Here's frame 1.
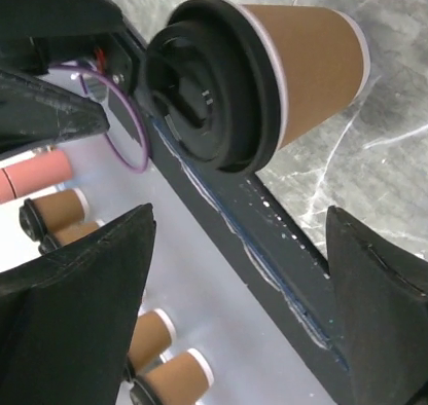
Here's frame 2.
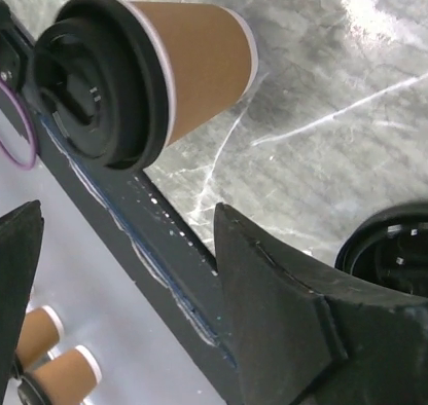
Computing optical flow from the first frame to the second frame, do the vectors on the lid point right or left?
Left
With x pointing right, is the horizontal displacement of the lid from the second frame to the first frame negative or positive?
Positive
